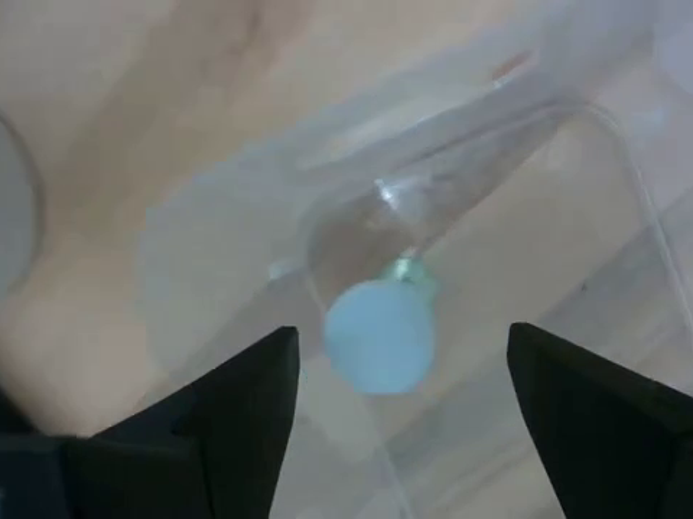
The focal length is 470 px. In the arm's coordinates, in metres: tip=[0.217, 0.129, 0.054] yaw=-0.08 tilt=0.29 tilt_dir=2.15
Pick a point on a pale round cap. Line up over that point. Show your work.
Pale round cap: at (380, 342)
Where the gripper would land: (401, 345)
Offset right in the picture ~ -0.004 m
Offset up in the picture ~ 0.002 m
Picture right, in the arm's axes = (cos(yaw), sin(yaw)) = (cos(-0.08), sin(-0.08)) = (0.997, -0.080)
Picture up, in the arm's axes = (-sin(yaw), cos(yaw)) = (0.080, 0.997)
Move = offset right * picture right + offset up * picture up = -0.004 * (0.997, -0.080) + 0.002 * (0.080, 0.997) = (-0.004, 0.002) m
Goal = tip + move = (0.217, 0.129) + (-0.004, 0.002) = (0.213, 0.131) m
Length of the move = sqrt((-0.004)**2 + 0.002**2) = 0.004 m
Lined up before the move (within 0.02 m)? 0.004 < 0.02, so yes
